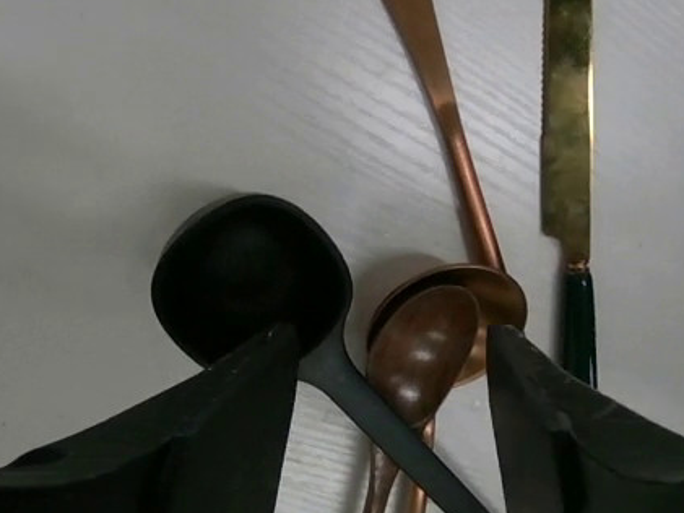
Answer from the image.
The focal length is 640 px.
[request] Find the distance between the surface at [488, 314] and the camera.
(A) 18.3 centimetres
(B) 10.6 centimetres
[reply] A
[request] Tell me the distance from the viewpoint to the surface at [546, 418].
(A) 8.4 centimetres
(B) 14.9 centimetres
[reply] A
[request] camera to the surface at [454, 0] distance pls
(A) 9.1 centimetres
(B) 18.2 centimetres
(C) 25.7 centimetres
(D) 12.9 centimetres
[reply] B
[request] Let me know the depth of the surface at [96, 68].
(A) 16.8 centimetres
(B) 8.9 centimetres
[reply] A
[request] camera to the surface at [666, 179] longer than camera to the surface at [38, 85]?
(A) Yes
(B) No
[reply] A
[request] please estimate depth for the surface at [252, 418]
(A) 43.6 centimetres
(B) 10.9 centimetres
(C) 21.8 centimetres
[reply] B
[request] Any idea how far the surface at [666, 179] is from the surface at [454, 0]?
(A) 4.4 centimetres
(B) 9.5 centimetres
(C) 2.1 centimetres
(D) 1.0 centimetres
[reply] B
